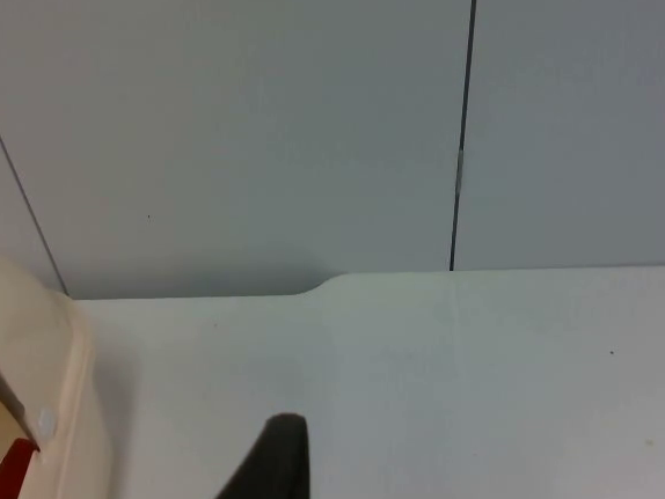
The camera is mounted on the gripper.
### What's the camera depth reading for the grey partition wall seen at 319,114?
In this image, the depth of the grey partition wall seen at 319,114 is roughly 57.4 centimetres.

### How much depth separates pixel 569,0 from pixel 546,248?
The additional distance from the camera to pixel 546,248, beyond pixel 569,0, is 16.6 centimetres.

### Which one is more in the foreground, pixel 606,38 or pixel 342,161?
Of pixel 606,38 and pixel 342,161, the one in front from the camera's view is pixel 606,38.

